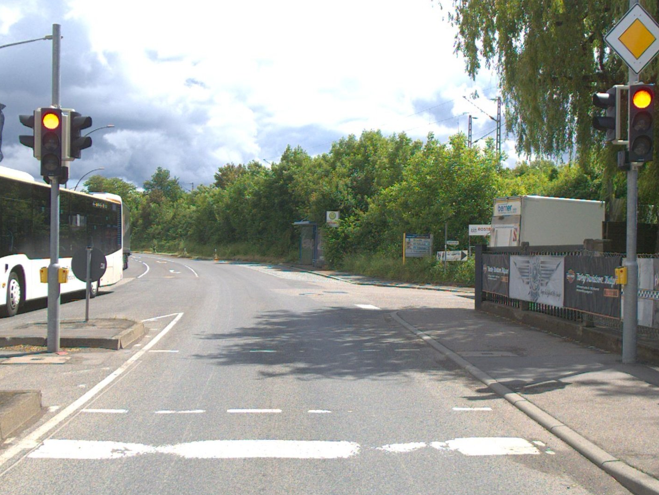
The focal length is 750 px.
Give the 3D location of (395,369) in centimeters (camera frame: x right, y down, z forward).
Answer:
(80, 141, 911)

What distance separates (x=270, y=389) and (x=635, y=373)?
4.02 metres

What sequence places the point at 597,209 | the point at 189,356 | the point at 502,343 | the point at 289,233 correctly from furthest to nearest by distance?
the point at 289,233 → the point at 597,209 → the point at 502,343 → the point at 189,356

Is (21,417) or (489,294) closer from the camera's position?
(21,417)

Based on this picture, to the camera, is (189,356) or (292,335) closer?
(189,356)

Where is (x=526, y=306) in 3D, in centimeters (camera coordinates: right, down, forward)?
(374, 106, 1428)

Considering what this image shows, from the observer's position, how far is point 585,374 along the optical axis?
27.4ft

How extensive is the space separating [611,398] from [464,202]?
2985cm

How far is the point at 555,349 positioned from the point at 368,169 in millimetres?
37730

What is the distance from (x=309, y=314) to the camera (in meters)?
16.4

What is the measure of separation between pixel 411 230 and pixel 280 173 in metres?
25.8

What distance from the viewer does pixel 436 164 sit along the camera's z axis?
34.7 m

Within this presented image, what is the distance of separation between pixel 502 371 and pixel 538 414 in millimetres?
2067

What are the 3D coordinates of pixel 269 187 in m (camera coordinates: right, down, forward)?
(-5.02, -4.78, 62.76)

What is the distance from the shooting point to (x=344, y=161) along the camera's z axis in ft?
161

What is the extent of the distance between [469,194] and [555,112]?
781 inches

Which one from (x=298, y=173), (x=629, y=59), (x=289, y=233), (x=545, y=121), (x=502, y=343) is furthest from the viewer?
(x=289, y=233)

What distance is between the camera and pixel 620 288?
1011 cm

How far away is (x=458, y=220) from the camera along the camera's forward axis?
36.0 meters

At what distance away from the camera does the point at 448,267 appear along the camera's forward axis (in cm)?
3388

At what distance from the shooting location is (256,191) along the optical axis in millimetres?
63294

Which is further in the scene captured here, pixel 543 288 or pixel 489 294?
pixel 489 294

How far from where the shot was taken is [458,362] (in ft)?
31.7
